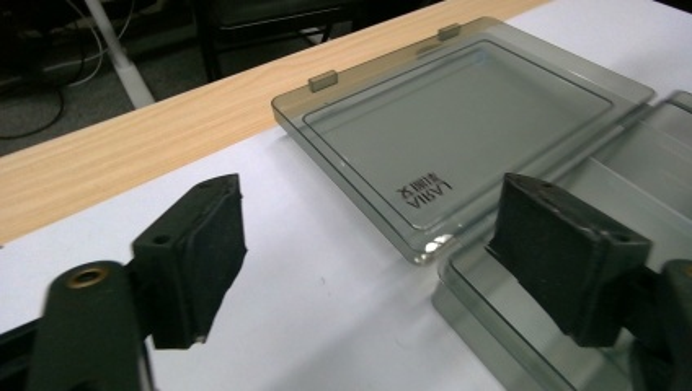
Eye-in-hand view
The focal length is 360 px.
- camera range to point (356, 357): 0.151 m
- Distance (point (611, 98), point (591, 256)): 0.265 m
- viewer distance to point (177, 56): 1.439 m
- true distance point (203, 217) to point (214, 248): 0.009 m
- farther from viewpoint point (611, 98) vs point (591, 256): Point (611, 98)
- closer: point (214, 248) or point (53, 199): Point (214, 248)
- point (203, 217) z distance from camera: 0.079 m
